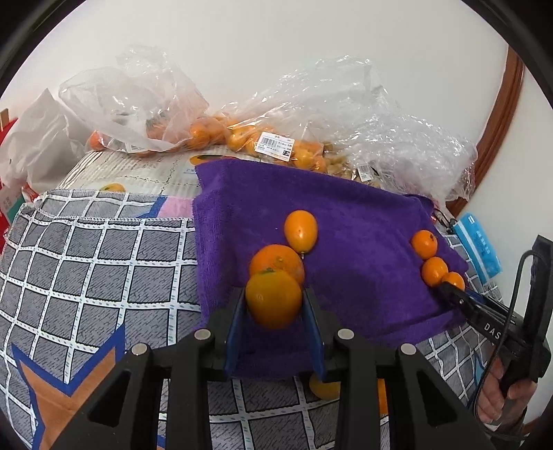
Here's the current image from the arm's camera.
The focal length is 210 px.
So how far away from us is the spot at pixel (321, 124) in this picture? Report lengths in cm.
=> 31.1 centimeters
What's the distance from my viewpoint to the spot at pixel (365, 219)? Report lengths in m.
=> 0.276 meters
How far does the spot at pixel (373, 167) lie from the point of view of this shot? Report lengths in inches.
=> 12.6 inches
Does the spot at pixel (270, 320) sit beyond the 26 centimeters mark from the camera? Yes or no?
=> no
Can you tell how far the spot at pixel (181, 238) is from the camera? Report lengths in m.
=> 0.177 meters
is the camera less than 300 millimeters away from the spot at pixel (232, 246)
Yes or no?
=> yes
